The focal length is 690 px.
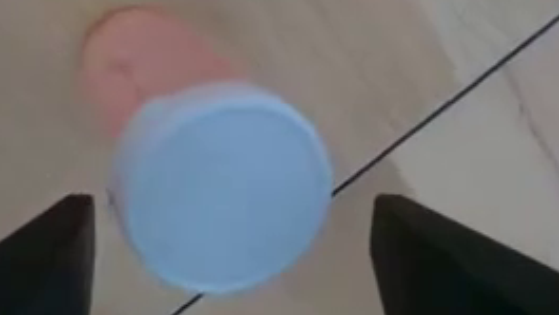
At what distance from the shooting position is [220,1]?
0.14 meters

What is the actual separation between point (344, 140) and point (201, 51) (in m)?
0.04

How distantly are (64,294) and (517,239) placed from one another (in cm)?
21.1

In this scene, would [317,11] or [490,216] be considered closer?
[317,11]

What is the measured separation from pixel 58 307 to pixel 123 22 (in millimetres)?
67

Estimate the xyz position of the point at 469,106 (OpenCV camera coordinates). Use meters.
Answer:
(0.060, -0.017, 0.229)

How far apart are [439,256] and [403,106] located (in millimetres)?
75

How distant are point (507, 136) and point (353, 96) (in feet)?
0.34

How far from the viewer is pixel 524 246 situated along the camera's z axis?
0.26 m

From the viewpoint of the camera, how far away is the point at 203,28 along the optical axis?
0.446 ft

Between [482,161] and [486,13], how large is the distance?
89 millimetres

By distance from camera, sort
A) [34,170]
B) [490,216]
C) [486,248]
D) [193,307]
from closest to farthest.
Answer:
[486,248] < [34,170] < [193,307] < [490,216]

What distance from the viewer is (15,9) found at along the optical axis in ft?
0.40

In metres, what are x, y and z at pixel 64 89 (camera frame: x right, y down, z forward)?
(-0.042, -0.013, 0.130)

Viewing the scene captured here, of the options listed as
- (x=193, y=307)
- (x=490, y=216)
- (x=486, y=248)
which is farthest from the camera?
(x=490, y=216)

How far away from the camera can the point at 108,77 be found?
130 mm

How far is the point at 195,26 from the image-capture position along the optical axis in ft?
0.44

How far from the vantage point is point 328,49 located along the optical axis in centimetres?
14.9

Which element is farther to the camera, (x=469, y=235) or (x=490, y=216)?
(x=490, y=216)

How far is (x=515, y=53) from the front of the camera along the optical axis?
22.3 centimetres

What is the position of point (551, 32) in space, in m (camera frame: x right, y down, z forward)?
(0.084, -0.040, 0.227)

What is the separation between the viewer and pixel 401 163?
0.23 metres
